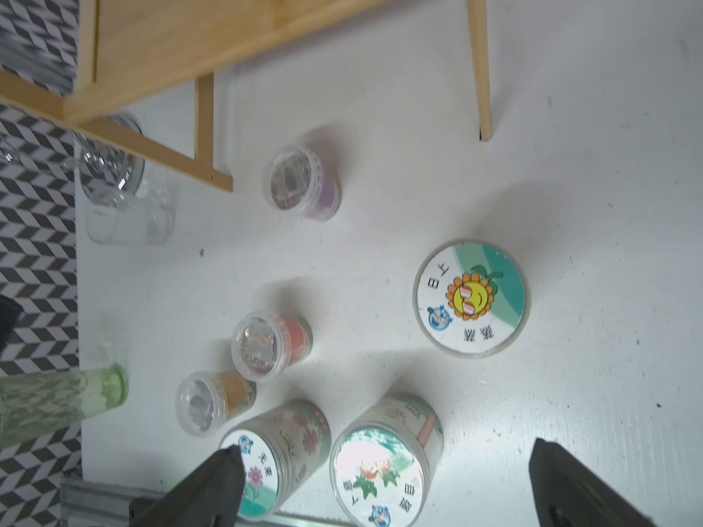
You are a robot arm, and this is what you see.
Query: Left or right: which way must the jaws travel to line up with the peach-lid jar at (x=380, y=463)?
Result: Easy: right.
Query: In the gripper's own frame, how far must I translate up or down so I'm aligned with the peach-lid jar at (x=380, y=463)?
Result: Move the gripper 5.3 in down.
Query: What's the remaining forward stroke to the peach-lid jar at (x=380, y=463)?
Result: Around 3.6 in to go.
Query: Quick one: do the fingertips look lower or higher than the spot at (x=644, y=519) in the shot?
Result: In the shot, the fingertips appear higher than the spot at (x=644, y=519).
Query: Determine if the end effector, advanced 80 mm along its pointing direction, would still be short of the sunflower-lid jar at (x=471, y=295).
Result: yes
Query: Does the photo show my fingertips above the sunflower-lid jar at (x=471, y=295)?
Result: No.
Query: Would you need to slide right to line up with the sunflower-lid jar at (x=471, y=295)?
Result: yes
